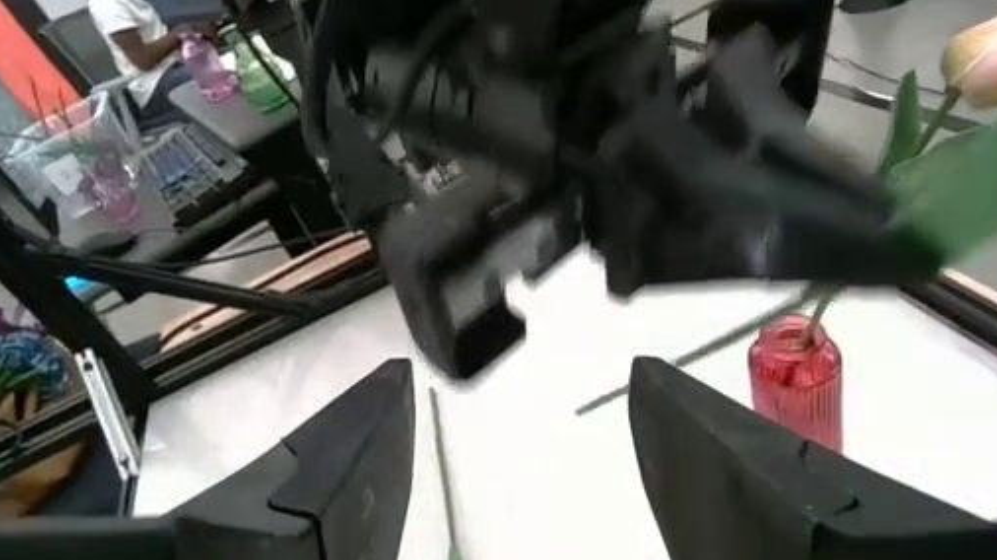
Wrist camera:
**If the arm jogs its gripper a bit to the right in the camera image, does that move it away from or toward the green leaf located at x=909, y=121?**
toward

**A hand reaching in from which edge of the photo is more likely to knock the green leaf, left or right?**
right

